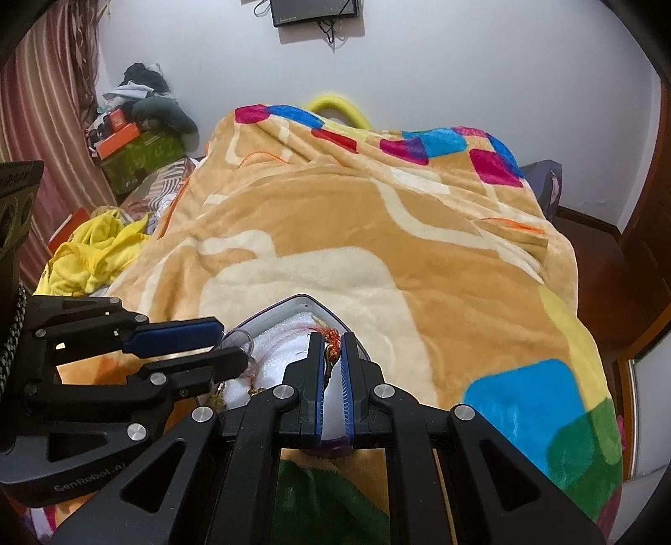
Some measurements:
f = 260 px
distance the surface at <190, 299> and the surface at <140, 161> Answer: Measured point to point, the surface at <190, 299> and the surface at <140, 161> are 150.6 cm apart.
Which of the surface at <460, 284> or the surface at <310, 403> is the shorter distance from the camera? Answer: Out of the surface at <460, 284> and the surface at <310, 403>, closest to the camera is the surface at <310, 403>.
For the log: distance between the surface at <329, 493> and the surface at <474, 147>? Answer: Between the surface at <329, 493> and the surface at <474, 147>, the distance is 63.3 cm.
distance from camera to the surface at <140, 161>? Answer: Relative to the camera, the surface at <140, 161> sits at a depth of 112.0 cm.
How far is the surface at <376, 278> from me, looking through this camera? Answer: The distance from the camera to the surface at <376, 278> is 20.8 cm.
